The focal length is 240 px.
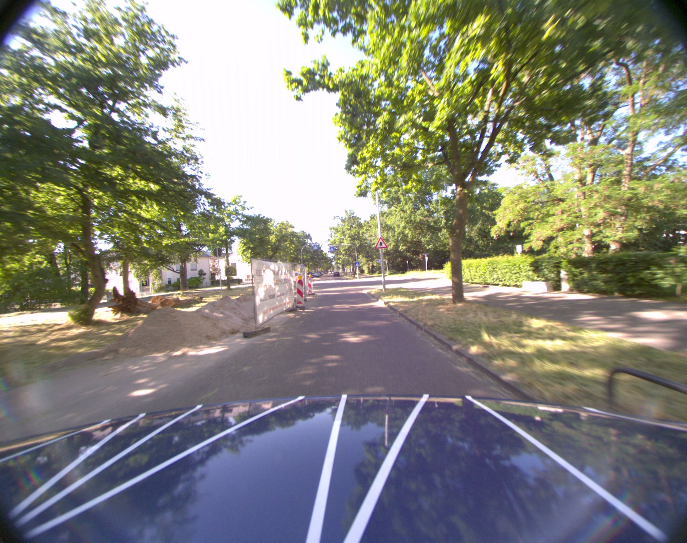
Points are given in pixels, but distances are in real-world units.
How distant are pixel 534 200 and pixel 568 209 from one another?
6.60ft

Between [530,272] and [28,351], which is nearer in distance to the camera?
[28,351]

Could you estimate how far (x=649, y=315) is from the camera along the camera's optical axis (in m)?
5.62

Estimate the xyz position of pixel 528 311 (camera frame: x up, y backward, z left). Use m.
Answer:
(-1.11, -7.10, -5.41)

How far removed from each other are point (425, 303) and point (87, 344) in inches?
419

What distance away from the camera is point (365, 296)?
1580 cm

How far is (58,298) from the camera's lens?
60.0 feet

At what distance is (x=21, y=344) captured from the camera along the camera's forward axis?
23.2 feet

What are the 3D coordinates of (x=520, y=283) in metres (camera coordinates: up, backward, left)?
(-0.40, -10.93, -7.96)

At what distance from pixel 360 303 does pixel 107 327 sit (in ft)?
33.3

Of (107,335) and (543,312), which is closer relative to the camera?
(543,312)

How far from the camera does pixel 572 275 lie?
28.0 ft

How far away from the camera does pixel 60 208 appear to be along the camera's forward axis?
873 cm

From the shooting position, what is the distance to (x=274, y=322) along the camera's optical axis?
8447 mm

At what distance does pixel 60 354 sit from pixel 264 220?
24507 mm

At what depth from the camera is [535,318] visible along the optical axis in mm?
6344

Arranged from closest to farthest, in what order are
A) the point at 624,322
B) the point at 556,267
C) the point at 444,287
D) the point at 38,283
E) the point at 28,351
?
the point at 624,322
the point at 28,351
the point at 556,267
the point at 444,287
the point at 38,283

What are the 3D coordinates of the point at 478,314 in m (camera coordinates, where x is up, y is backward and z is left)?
(-1.13, -6.85, -3.79)

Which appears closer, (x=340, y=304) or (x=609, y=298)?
(x=609, y=298)

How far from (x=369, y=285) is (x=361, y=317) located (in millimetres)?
15488

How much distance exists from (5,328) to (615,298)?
73.5ft

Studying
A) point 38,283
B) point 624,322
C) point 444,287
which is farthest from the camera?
point 38,283

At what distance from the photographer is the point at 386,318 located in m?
8.32
